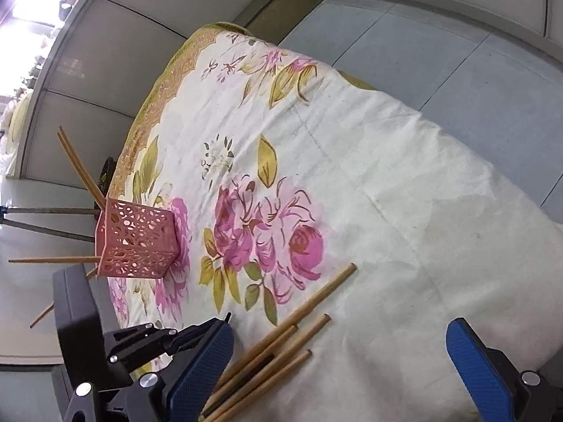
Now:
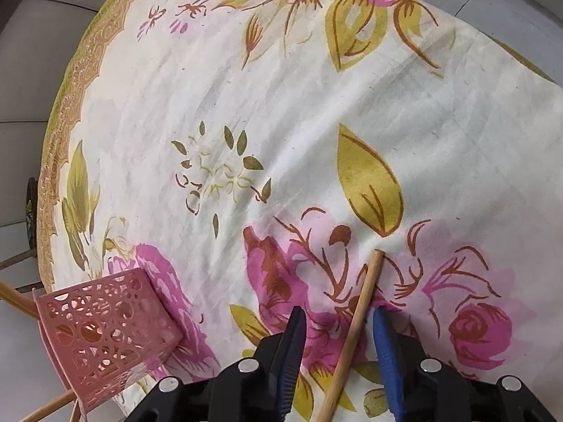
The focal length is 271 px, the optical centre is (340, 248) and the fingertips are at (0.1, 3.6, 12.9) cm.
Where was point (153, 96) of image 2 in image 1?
[201, 118]
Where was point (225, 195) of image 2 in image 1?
[217, 170]
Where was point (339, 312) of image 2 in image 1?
[244, 228]
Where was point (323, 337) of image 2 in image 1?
[234, 244]
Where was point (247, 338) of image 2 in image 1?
[206, 248]
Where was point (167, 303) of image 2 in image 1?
[177, 232]
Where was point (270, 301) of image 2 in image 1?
[219, 223]
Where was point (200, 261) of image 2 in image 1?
[199, 204]
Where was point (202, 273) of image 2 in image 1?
[198, 211]
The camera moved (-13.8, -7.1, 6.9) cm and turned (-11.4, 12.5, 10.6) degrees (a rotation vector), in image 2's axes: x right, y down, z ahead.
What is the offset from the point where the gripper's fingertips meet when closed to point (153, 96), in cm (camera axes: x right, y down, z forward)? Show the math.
Match in image 1: (201, 118)
Lens distortion: too large to triangulate
Depth by eye ≈ 14.2 cm
Right of the camera ≈ -14.0 cm
Down from the camera ≈ -11.4 cm
From the fingertips = (right, down, depth) - fingertips = (-14.0, -11.4, 14.2) - (0.1, 3.6, 12.9) = (-14.1, -15.0, 1.3) cm
If I closed now, would that point be between the fingertips? no
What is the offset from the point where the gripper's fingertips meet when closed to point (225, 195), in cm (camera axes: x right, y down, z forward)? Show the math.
Match in image 1: (217, 170)
Lens distortion: too large to triangulate
Depth by eye ≈ 13.6 cm
Right of the camera ≈ -6.3 cm
Down from the camera ≈ -2.9 cm
From the fingertips = (right, down, depth) - fingertips = (-6.3, -2.9, 13.6) - (0.1, 3.6, 12.9) = (-6.4, -6.5, 0.7) cm
If I closed now, would that point be between the fingertips? no
